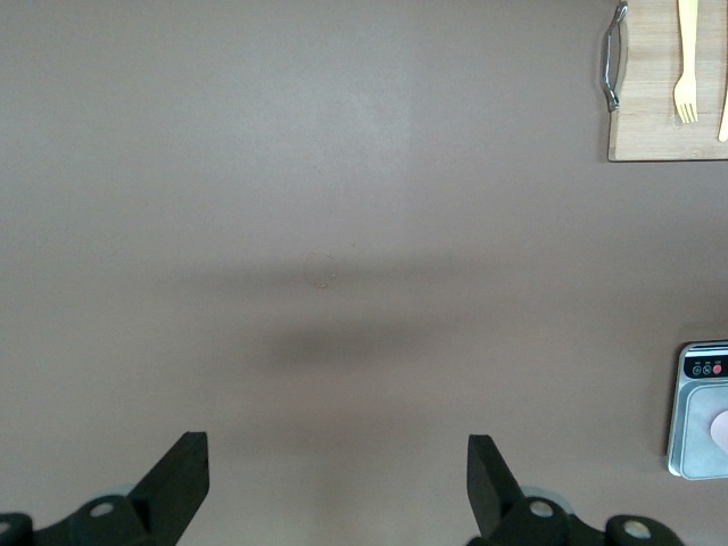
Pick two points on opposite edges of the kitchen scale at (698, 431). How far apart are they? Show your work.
Physical span ~ 19.8 cm
Edges: (697, 342), (697, 479)
Span in the image = 479 - 342 = 137 px
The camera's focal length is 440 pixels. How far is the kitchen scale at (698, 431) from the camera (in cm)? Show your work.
Distance from the camera = focal length * physical span / span in the image = 440 * 19.8 / 137 = 63.6 cm
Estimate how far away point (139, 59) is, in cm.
48.9
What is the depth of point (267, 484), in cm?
61.2
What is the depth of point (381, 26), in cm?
49.8
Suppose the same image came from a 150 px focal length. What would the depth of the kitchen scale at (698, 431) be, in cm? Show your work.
Distance from the camera = focal length * physical span / span in the image = 150 * 19.8 / 137 = 21.7 cm
